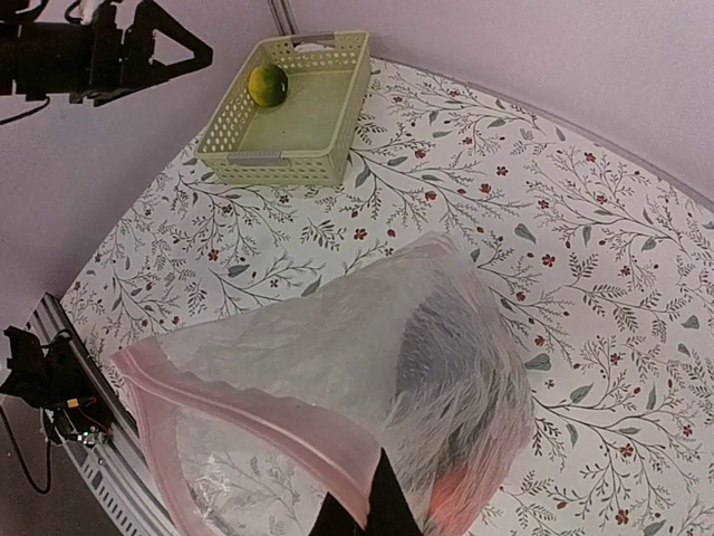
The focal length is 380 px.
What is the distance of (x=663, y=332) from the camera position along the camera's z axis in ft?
1.152

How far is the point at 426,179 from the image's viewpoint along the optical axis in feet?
1.632

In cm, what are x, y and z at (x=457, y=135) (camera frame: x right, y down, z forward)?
(14.5, -19.0, 52.2)

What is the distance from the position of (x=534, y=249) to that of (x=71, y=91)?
491 millimetres

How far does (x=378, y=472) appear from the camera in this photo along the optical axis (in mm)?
77

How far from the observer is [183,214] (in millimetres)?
549

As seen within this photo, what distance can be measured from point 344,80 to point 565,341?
53.5cm

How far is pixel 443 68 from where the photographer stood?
23.32 inches

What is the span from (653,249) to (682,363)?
153mm

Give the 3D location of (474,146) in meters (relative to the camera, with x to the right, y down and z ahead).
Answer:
(0.166, -0.170, 0.508)

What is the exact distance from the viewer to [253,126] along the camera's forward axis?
599 mm

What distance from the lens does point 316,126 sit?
572 millimetres

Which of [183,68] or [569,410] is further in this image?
[569,410]

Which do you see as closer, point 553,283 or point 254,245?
point 553,283

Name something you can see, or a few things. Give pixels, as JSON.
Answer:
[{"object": "zipper", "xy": [251, 415]}]

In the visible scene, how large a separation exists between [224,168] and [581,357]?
52.0cm

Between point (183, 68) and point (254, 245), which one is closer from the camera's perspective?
point (183, 68)

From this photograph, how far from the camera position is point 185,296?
1.586 ft
